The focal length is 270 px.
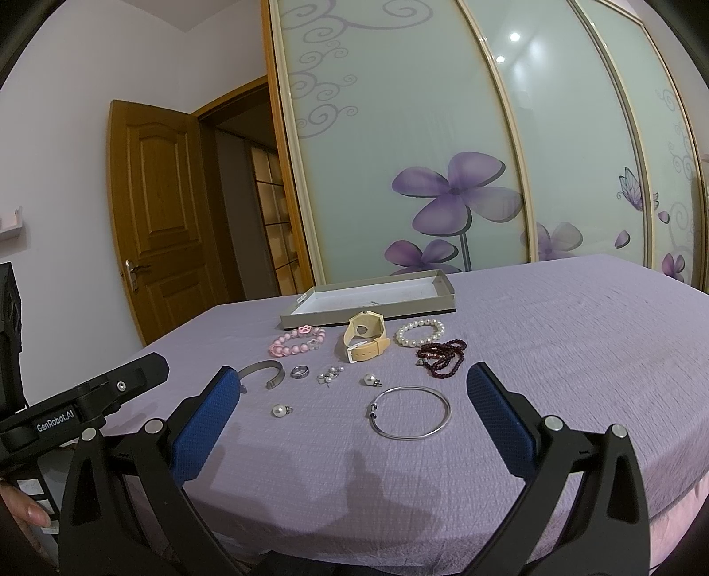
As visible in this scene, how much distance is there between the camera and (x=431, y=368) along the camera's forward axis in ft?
0.875

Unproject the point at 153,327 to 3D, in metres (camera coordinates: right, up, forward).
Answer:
(-1.094, -0.215, 1.186)

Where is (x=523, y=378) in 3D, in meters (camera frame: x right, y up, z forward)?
(0.161, -0.086, 0.213)

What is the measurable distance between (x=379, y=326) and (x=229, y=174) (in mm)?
2368

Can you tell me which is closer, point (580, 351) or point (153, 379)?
point (153, 379)

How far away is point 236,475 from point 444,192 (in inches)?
37.41

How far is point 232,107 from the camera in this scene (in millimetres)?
1585

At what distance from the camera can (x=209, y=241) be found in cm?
171.8

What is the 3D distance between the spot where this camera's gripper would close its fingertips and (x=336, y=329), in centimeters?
30.3

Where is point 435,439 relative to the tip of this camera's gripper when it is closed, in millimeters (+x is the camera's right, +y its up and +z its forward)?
(60, -78, 47)

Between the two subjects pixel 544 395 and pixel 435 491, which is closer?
pixel 435 491

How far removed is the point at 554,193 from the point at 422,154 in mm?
548

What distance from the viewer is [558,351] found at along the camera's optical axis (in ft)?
0.757

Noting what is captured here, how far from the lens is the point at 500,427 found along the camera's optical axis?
0.074 meters

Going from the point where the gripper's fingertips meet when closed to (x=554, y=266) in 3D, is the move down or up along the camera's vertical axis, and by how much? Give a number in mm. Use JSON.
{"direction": "up", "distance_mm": 85}

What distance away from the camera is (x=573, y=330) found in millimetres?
255

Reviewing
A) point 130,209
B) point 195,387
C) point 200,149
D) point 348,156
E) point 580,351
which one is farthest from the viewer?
point 200,149

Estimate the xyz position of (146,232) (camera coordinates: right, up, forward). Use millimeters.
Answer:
(-1165, 307, 1181)

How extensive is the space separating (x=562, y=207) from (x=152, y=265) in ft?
6.551

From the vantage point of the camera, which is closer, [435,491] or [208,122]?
[435,491]

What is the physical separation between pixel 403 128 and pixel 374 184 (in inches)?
9.25

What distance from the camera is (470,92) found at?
74.4 cm

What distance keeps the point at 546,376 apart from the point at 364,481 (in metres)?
0.188

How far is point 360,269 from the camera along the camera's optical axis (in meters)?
1.006

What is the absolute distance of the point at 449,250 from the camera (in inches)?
36.56

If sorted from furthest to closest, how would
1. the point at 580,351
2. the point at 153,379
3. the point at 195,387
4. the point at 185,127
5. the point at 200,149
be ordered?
the point at 200,149 > the point at 185,127 > the point at 195,387 > the point at 580,351 > the point at 153,379

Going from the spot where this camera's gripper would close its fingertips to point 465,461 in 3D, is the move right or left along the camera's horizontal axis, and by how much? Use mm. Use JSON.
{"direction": "right", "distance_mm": 75}
